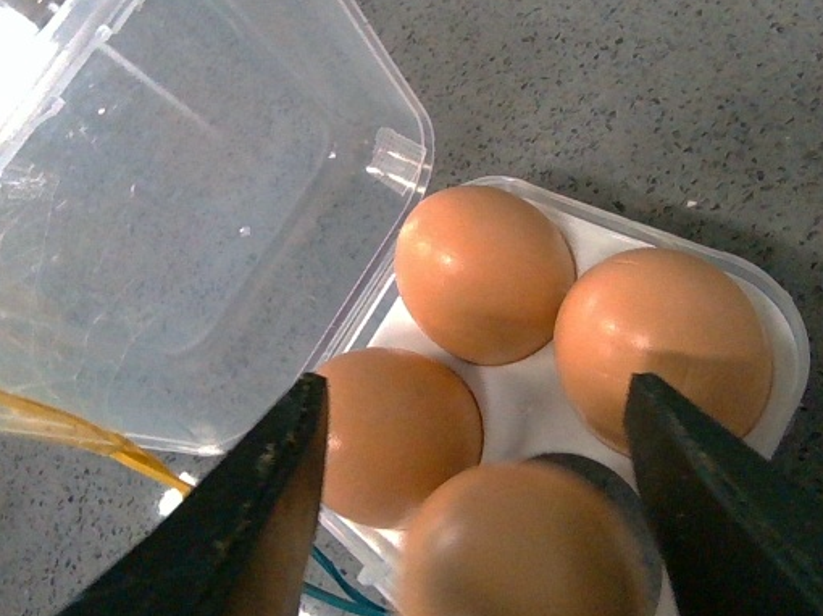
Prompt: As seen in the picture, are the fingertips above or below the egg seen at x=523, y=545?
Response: above

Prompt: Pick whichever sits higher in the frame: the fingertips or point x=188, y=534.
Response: the fingertips

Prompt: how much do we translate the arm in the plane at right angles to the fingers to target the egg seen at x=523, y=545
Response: right 7 mm / down 7 mm

